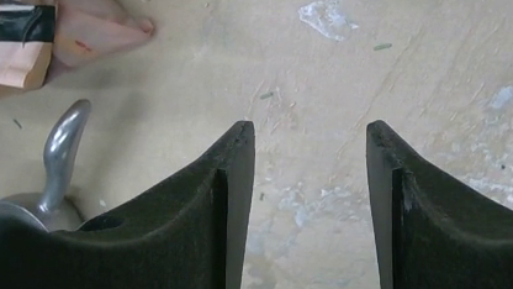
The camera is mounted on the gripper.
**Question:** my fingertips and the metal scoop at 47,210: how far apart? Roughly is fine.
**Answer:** 0.28 m in a straight line.

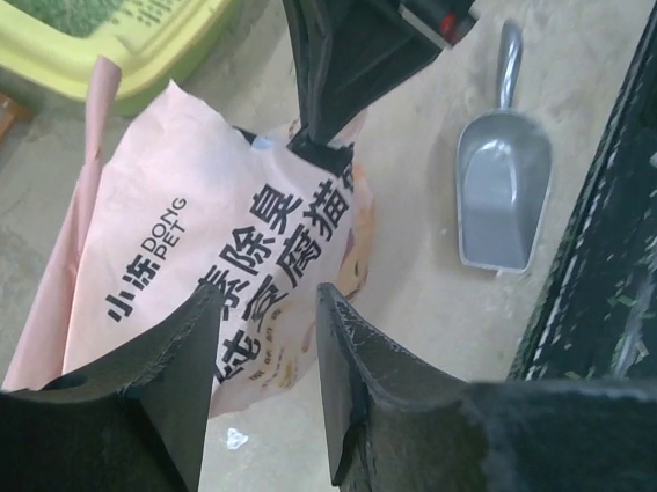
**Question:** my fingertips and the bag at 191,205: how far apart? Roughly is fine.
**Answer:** 0.09 m in a straight line.

